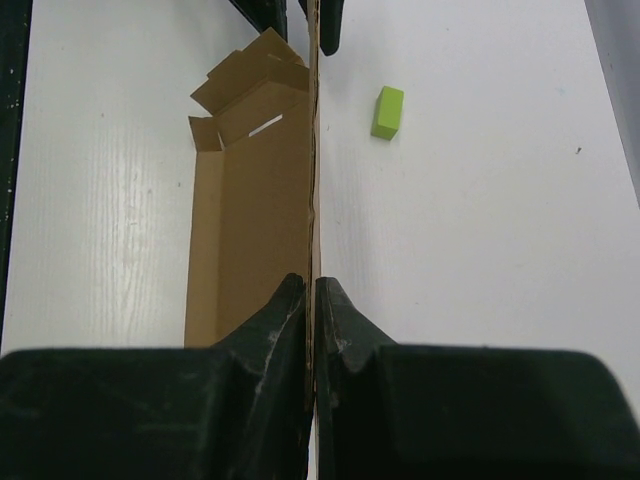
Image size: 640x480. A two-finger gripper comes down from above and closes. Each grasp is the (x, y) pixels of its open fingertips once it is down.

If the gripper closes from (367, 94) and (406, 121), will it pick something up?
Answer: Yes

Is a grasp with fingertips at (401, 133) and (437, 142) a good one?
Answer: No

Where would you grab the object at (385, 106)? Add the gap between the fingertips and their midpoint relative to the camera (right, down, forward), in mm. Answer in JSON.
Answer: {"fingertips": [[365, 110], [404, 122]], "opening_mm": 47, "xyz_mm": [76, -136, 442]}

